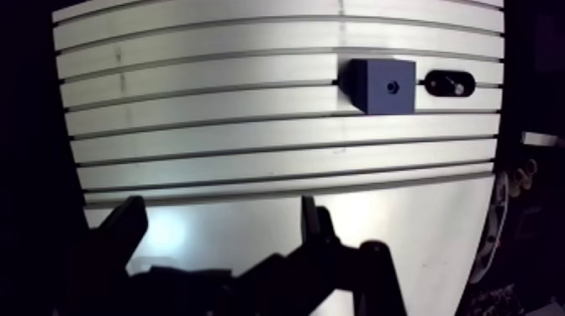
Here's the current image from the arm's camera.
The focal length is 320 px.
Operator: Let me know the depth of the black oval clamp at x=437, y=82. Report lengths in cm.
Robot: 47.5 centimetres
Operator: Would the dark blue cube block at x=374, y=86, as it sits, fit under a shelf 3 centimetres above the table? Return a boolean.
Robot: false
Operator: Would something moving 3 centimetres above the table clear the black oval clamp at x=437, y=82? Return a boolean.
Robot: false
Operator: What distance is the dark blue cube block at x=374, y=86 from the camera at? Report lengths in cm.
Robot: 41.2 centimetres
